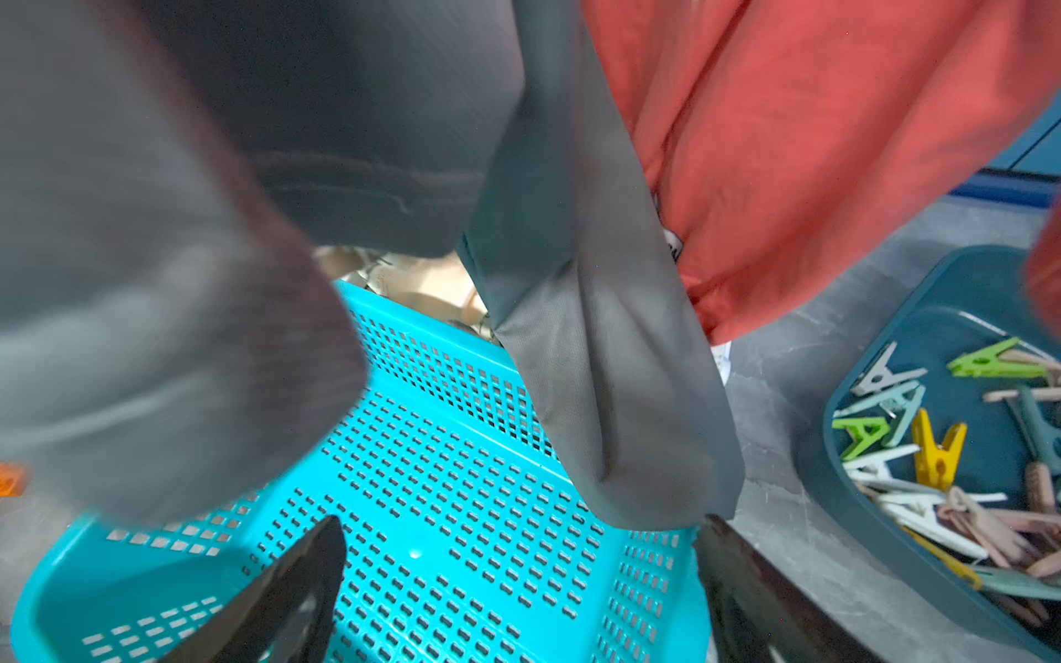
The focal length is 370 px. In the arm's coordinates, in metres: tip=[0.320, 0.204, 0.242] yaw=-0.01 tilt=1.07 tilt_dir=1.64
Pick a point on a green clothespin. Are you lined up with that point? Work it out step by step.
Green clothespin: pixel (867, 429)
Spot straight below the gripper: (567, 577)
Offset right in the picture ≈ 0.238 m
Offset up in the picture ≈ 0.089 m
Picture right, in the arm's axes = (cos(yaw), sin(yaw)) = (cos(-0.01), sin(-0.01)) = (1.000, -0.010)
Picture up, in the arm's axes = (-sin(yaw), cos(yaw)) = (0.010, 1.000)
Move = offset right * picture right + offset up * picture up = 0.238 * (1.000, -0.010) + 0.089 * (0.010, 1.000) = (0.239, 0.087) m
New position = tip + move = (0.320, 0.204) + (0.239, 0.087) = (0.559, 0.291) m
Distance to move = sqrt(0.239^2 + 0.087^2) = 0.254 m
Lined up (within 0.02 m)? 0.254 >= 0.02, so no
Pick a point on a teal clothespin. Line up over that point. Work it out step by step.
Teal clothespin: pixel (893, 396)
Spot straight below the gripper: (567, 577)
Offset right in the picture ≈ 0.259 m
Offset up in the picture ≈ 0.109 m
Picture right, in the arm's axes = (cos(yaw), sin(yaw)) = (cos(-0.01), sin(-0.01)) = (1.000, -0.010)
Picture up, in the arm's axes = (-sin(yaw), cos(yaw)) = (0.010, 1.000)
Move = offset right * picture right + offset up * picture up = 0.259 * (1.000, -0.010) + 0.109 * (0.010, 1.000) = (0.260, 0.106) m
New position = tip + move = (0.320, 0.204) + (0.260, 0.106) = (0.580, 0.310) m
Distance to move = sqrt(0.260^2 + 0.106^2) = 0.281 m
Lined up before the move (within 0.02 m)? 0.281 >= 0.02, so no
